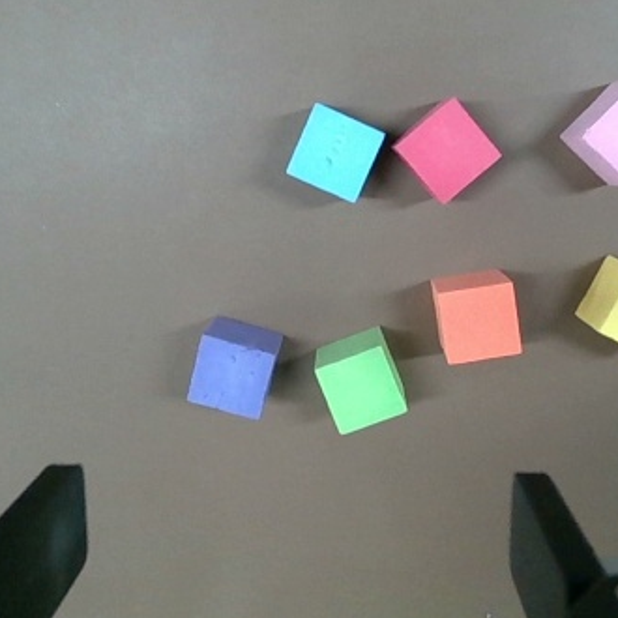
**Question:** For avoiding the orange block located at 474,304, which lateral direction is correct for the gripper?
A: left
B: right
**Answer:** A

**Question:** If the orange block located at 474,304 were slid to the blue block located at 336,148, which way would it move in the image, down or up?
A: up
B: down
**Answer:** A

**Question:** With respect to the blue block located at 336,148, is the orange block located at 474,304 on the right or the left as seen in the photo?
A: right
B: left
**Answer:** A

**Question:** Would the fingertips overshoot the level of the orange block located at 474,304 were the gripper moved 30 cm forward along its axis?
A: Yes
B: No
**Answer:** B

